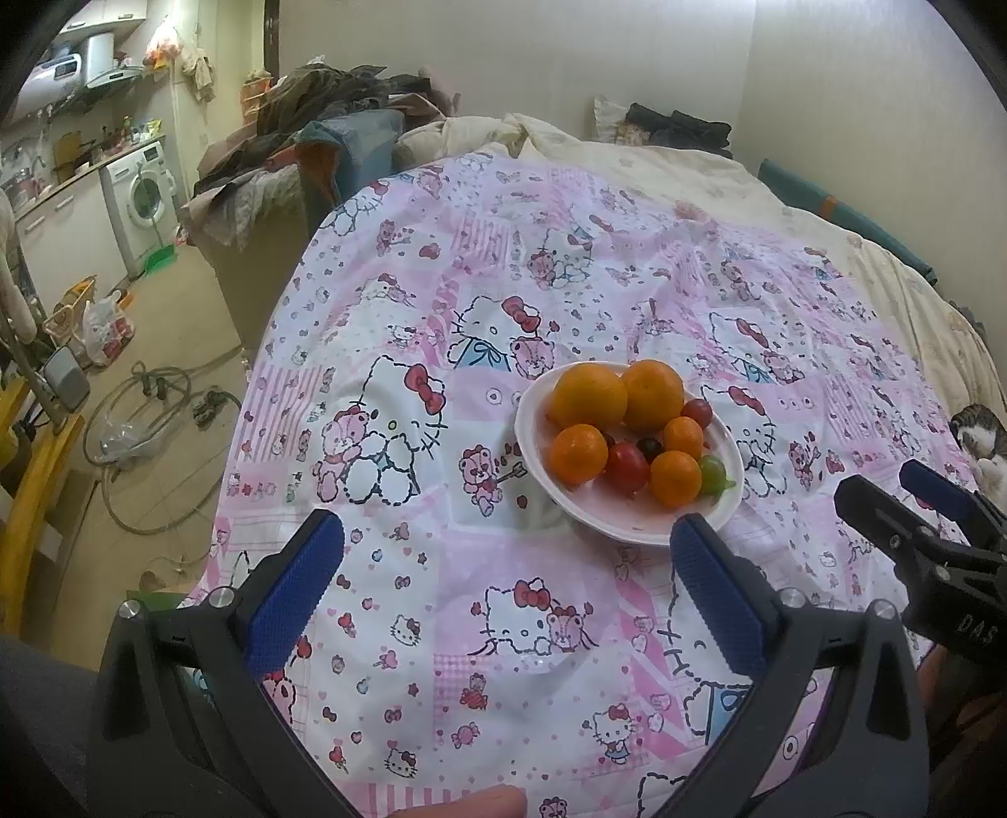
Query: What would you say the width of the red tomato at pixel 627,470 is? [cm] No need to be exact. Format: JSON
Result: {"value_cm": 3}
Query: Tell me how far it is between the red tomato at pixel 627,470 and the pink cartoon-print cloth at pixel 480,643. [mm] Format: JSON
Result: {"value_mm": 159}
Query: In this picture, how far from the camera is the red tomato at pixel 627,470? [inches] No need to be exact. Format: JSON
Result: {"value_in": 11}
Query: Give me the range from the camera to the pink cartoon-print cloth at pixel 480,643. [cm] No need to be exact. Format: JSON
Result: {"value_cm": 19}
